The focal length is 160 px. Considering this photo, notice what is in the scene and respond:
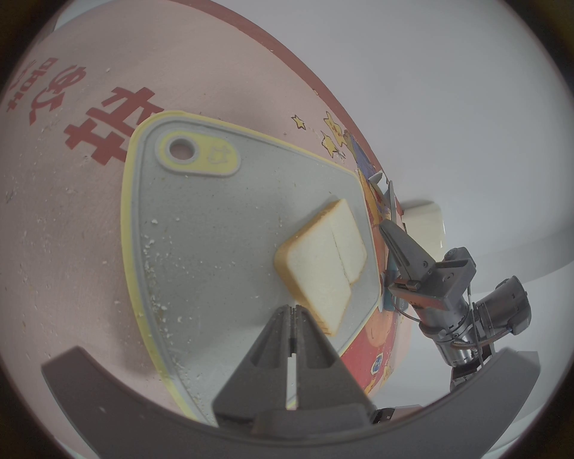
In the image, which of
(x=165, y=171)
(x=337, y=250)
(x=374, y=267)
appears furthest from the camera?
(x=374, y=267)

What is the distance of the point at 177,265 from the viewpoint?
5.8 centimetres

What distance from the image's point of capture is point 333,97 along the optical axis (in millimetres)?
273

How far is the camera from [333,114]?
237 mm

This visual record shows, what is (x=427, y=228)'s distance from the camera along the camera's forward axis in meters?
0.46

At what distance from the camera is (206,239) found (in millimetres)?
69

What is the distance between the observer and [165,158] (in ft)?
0.20

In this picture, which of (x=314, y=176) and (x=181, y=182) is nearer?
(x=181, y=182)

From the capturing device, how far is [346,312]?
0.14m

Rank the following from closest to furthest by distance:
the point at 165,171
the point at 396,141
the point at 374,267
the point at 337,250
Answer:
the point at 165,171
the point at 337,250
the point at 374,267
the point at 396,141

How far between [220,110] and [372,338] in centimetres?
30.6

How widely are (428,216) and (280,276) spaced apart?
0.63 metres

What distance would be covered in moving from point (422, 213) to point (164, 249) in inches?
27.48

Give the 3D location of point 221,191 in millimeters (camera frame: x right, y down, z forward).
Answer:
(-36, -21, 78)

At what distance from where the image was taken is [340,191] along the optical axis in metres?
0.17

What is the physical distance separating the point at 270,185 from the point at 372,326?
22.4cm

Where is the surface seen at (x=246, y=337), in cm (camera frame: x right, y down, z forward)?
(-2.3, 5.8, 7.1)

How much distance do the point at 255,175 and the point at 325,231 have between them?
0.201ft

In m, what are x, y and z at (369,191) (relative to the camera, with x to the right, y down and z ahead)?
(0.148, -0.069, 0.259)

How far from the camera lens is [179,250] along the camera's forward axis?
0.06 meters

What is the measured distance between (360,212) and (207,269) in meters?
0.20

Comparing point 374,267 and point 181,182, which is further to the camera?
point 374,267

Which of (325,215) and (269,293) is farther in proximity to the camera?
(325,215)
